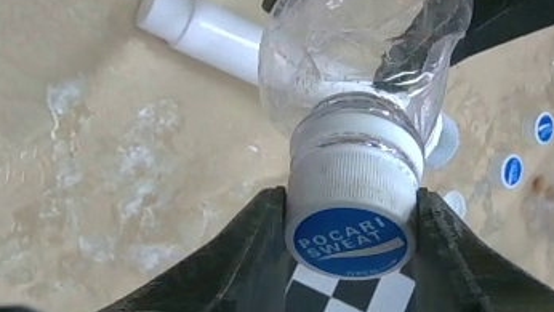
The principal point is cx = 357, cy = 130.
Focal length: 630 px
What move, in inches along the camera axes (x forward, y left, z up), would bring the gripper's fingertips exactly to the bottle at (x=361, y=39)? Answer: (0.2, -0.1, 1.6)
